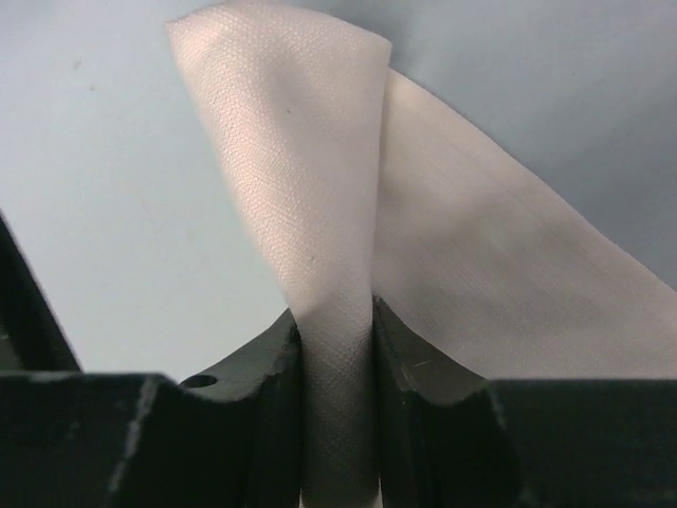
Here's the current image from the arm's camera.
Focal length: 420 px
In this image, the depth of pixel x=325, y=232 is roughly eleven centimetres.
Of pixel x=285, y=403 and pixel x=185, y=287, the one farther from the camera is pixel x=185, y=287.
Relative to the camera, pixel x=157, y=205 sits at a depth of nineteen centimetres.
